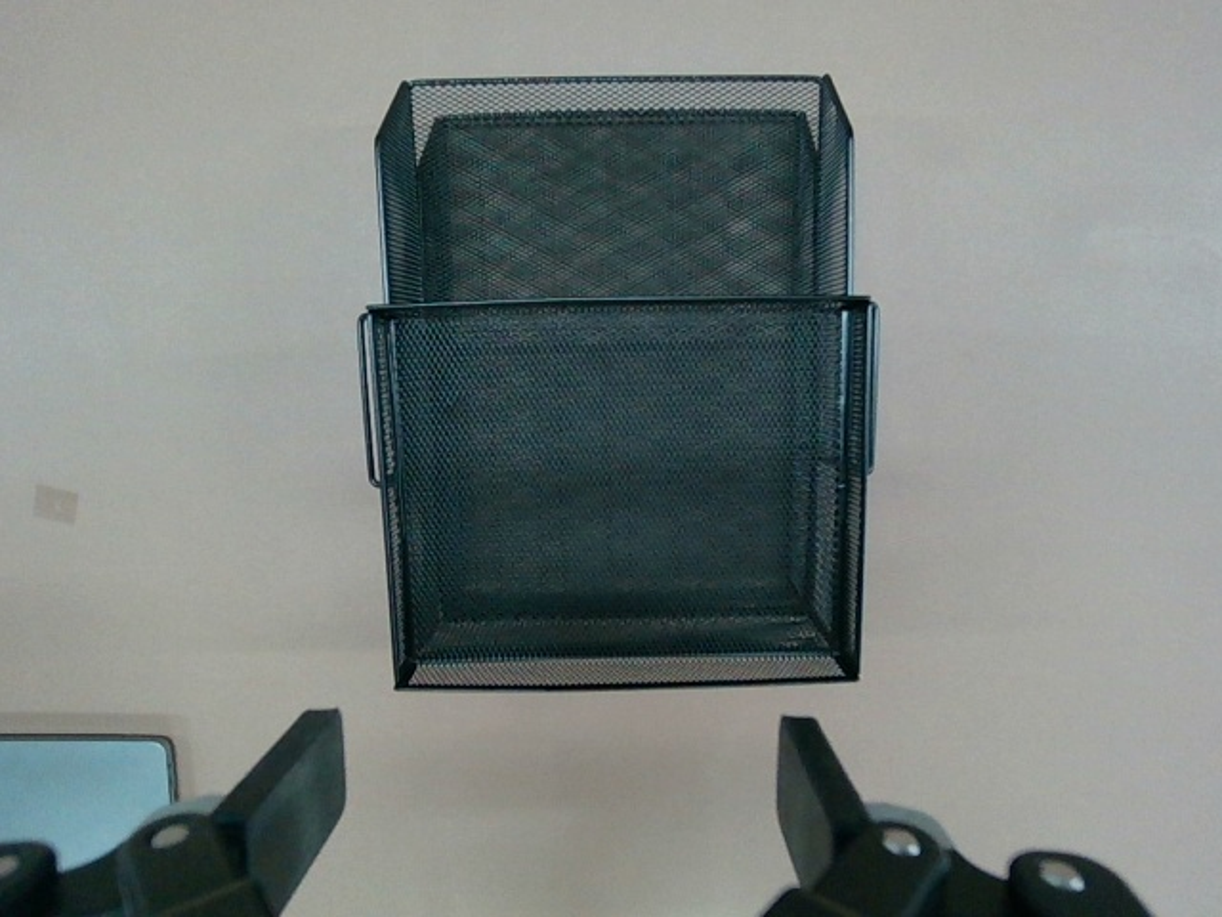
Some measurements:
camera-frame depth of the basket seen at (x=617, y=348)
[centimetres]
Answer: 51.1 centimetres.
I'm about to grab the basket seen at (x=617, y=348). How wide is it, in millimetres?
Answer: 262 millimetres.
